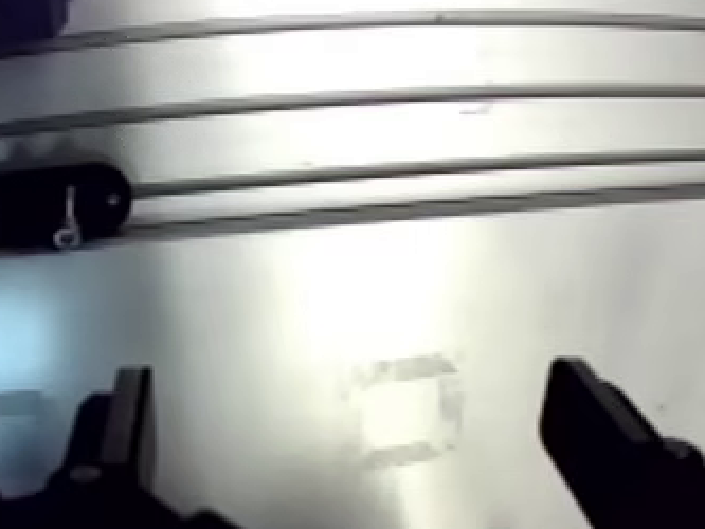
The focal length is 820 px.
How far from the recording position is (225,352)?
0.550 metres

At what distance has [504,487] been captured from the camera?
0.661m

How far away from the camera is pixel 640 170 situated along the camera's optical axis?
577mm

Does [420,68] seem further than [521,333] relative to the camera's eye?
No

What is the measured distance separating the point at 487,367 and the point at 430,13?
0.855 feet

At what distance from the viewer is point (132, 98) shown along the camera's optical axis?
0.472 m

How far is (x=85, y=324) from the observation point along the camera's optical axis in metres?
0.518

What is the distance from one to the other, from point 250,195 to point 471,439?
0.872ft

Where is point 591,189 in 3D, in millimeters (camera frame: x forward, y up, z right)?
(573, 54, 175)

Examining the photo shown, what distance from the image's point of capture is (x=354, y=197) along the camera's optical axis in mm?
535

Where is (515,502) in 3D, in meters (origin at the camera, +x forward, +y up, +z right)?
(0.672, -0.202, 0.145)

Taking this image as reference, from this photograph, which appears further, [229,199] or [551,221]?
[551,221]

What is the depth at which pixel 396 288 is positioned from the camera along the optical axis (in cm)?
55.7

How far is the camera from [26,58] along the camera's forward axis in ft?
1.461

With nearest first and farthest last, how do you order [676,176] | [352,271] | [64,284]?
[64,284] < [352,271] < [676,176]

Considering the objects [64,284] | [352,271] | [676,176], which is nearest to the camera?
[64,284]

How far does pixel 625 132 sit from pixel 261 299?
0.286 meters

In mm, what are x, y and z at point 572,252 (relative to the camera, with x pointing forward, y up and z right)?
(578, 9, 161)

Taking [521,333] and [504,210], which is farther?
[521,333]

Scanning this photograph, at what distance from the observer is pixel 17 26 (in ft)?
1.229

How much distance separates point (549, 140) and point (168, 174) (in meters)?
0.259

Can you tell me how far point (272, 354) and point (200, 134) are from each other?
16.2cm

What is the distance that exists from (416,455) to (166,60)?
0.353m
